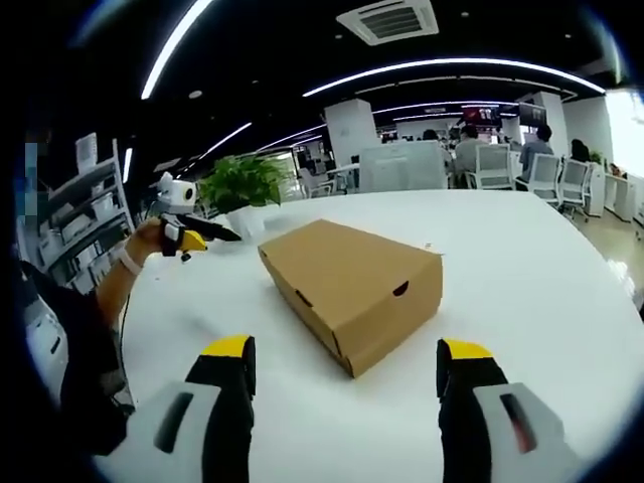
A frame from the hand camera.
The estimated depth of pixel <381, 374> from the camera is 20.4 centimeters.
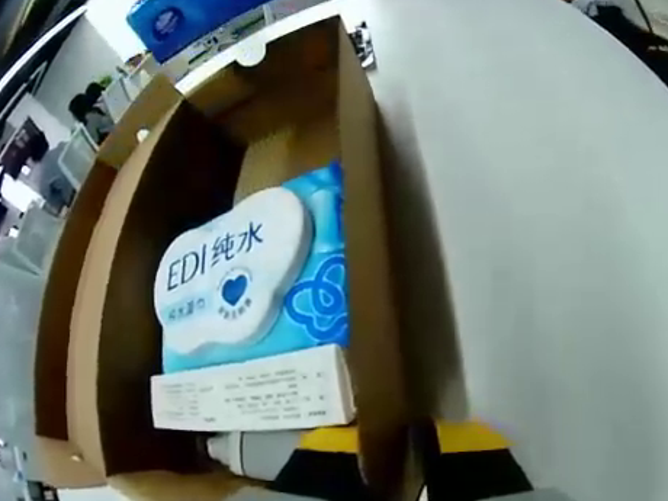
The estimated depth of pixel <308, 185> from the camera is 14.8 centimeters.
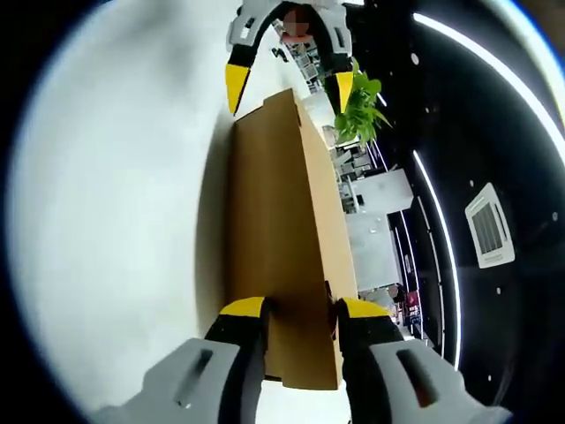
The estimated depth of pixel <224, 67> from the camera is 22.8 centimeters.
